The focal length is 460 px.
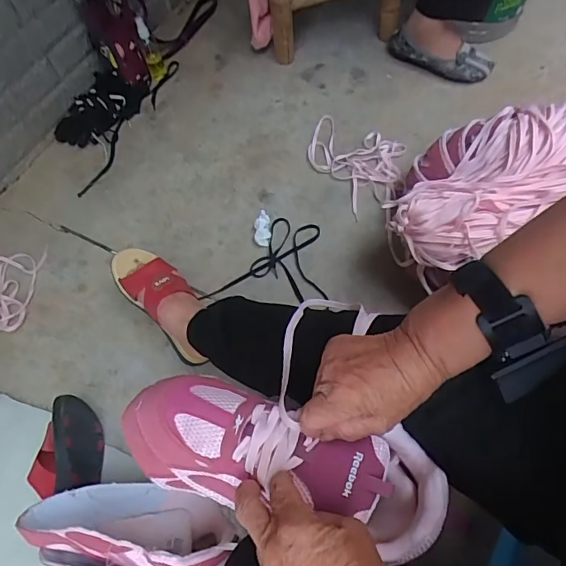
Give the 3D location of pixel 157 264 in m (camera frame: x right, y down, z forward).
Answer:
(-0.208, -0.031, 0.764)

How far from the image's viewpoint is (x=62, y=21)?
2.856 ft

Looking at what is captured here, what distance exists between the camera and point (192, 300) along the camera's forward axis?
745 millimetres

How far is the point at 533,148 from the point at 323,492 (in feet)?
1.94

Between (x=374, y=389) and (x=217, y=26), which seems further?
(x=217, y=26)

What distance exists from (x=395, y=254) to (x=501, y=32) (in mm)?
702

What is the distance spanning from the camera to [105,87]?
974 millimetres

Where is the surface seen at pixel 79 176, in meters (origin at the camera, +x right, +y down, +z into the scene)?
(-0.419, -0.220, 0.952)

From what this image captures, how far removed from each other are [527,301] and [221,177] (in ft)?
2.44

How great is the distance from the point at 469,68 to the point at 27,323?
1.03 meters

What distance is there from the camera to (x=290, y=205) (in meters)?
0.90

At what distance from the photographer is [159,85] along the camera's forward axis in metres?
1.04

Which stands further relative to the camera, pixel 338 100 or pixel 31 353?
pixel 338 100

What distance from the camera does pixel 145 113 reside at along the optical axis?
1006 millimetres

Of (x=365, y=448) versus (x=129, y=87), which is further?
(x=129, y=87)

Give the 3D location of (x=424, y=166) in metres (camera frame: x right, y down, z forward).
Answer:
(0.243, -0.200, 0.792)

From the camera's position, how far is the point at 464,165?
0.73m

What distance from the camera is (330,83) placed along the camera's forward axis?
1031 mm

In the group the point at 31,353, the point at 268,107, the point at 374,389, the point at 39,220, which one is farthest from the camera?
the point at 268,107

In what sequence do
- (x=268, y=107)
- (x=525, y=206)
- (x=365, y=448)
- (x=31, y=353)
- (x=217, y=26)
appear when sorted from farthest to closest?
(x=217, y=26) > (x=268, y=107) > (x=31, y=353) > (x=525, y=206) > (x=365, y=448)

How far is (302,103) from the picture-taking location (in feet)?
3.29

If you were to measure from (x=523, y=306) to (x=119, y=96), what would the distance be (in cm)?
93.8

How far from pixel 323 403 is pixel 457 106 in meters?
0.92
